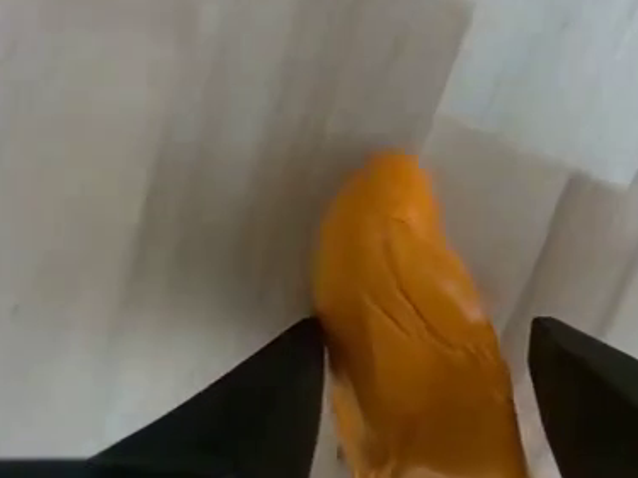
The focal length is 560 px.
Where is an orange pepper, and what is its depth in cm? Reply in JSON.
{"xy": [400, 334], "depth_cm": 9.2}
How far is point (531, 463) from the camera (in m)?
0.132
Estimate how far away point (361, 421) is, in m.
0.096
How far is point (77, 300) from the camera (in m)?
0.101
